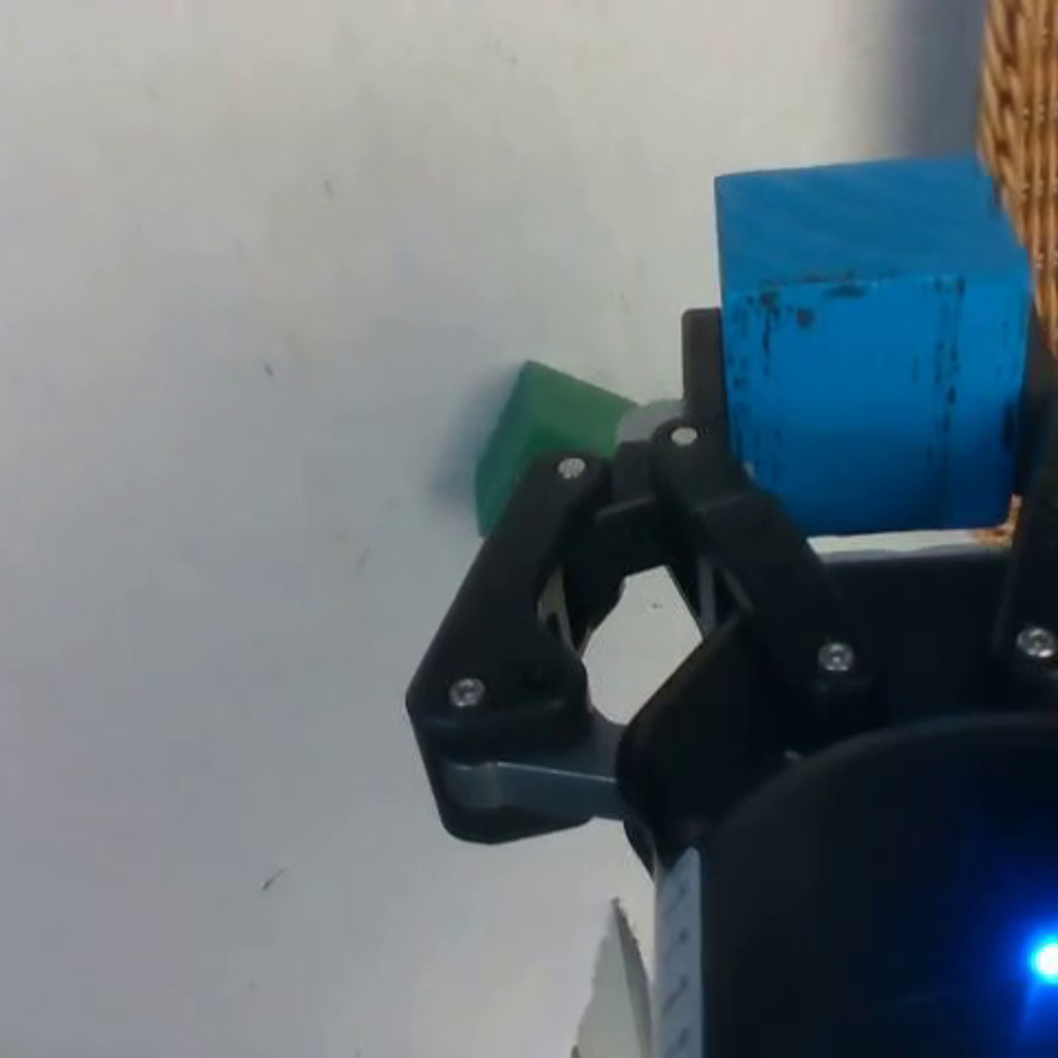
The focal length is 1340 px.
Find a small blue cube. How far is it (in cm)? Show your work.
Pixel: (876, 276)
Edge pixels: (726, 355), (1025, 339)
Span in the image = sqrt((1025 - 726)**2 + (355 - 339)**2) = 299 px
True span ~ 4.0 cm
Depth = focal length * true span / span in the image = 1340 * 4.0 / 299 = 17.9 cm
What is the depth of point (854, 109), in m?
0.453
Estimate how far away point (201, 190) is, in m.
0.432
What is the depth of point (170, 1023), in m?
0.631
